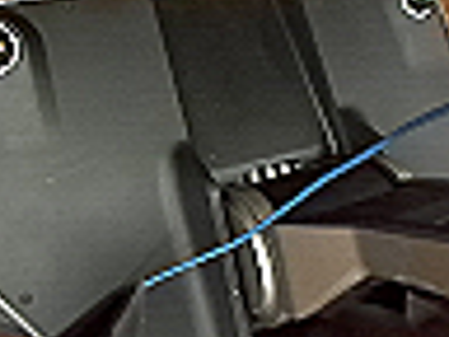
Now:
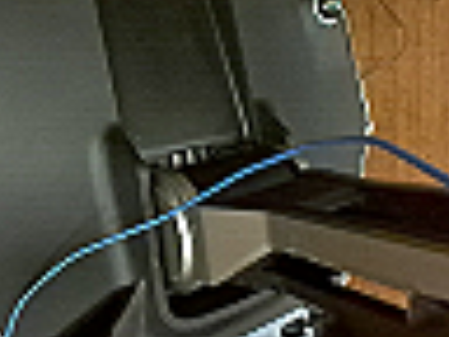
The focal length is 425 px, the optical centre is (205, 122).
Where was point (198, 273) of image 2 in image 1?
[283, 305]
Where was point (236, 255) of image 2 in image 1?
[323, 281]
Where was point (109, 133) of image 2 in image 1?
[177, 152]
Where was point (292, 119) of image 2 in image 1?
[388, 127]
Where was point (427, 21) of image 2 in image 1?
out of view
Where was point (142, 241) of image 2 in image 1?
[217, 266]
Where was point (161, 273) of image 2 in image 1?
[241, 305]
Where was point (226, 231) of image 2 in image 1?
[309, 253]
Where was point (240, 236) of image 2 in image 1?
[326, 258]
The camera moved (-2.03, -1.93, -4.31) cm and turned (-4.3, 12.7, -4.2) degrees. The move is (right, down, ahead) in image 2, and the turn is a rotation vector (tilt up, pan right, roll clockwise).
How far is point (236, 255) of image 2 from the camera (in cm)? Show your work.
Same point in image 1: (323, 281)
Lens distortion: small
With the camera's turn undone = (323, 281) rotated by (4.3, -12.7, 4.2) degrees = (214, 245)
Disparity in x = 214 - 236 = -22 px
Pixels from centre = 214 - 205 = 9 px
Depth = (focal length * move right - pixels from centre * move ahead) / disparity = (425 * (-2.03) - 9 * (-4.31)) / (-22) = (-862.75 - (-38.79)) / (-22) = -823.96 / (-22) = 37.5 cm
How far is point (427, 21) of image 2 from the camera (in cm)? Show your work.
Same point in image 1: out of view, so can't triangulate
Estimated depth ~ 130.4 cm
